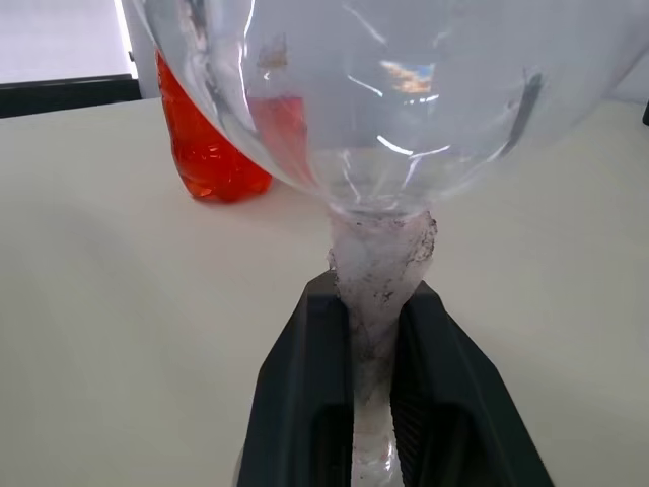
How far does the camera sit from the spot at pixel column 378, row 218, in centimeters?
About 6.6 cm
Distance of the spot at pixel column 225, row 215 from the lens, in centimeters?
About 25.7 cm
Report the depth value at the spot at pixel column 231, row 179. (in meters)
About 0.254 m
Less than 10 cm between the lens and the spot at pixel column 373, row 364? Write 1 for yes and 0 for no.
1
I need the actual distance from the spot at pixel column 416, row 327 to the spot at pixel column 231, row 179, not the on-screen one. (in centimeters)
About 20.6 cm
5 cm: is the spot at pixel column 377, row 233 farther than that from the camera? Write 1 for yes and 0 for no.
1
